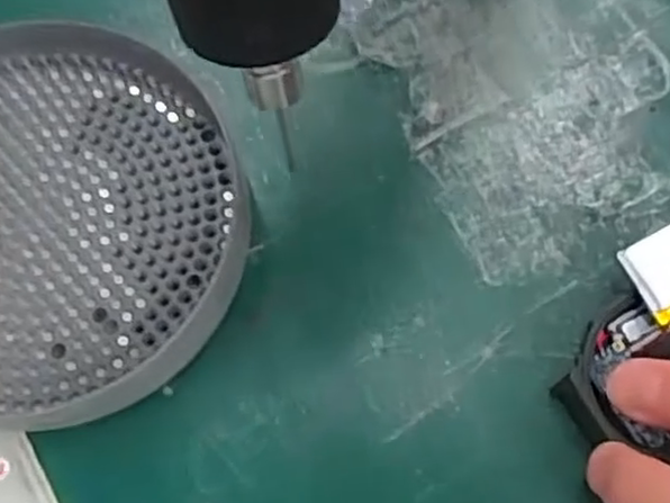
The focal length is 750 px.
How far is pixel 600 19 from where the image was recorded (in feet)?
0.771

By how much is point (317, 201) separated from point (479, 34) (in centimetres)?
7.3

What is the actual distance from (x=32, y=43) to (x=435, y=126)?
0.398 ft

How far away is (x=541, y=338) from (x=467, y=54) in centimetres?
9.1

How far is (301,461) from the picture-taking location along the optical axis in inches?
7.61

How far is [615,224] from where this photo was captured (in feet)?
0.693

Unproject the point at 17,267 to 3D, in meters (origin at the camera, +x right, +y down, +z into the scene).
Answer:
(-0.087, 0.005, 0.213)

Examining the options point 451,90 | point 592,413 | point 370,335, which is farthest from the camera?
point 451,90

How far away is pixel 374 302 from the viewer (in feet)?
0.682

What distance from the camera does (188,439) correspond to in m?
0.198

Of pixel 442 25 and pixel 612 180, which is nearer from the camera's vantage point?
pixel 612 180

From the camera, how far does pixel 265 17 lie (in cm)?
14.3

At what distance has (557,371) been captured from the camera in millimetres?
196

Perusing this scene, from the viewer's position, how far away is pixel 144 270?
20.9cm

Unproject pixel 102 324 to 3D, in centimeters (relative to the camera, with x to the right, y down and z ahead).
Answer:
(-6.2, 2.0, 20.4)

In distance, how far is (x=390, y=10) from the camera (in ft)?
0.802

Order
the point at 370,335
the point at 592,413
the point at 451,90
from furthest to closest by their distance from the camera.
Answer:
the point at 451,90, the point at 370,335, the point at 592,413

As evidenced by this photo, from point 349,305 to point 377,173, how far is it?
0.041 meters

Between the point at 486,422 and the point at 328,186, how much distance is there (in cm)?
8.2

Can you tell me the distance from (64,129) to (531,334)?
5.75 inches

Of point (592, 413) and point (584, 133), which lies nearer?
point (592, 413)

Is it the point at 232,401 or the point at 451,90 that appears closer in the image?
the point at 232,401

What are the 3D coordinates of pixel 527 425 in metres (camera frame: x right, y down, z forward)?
(0.051, 0.046, 0.192)
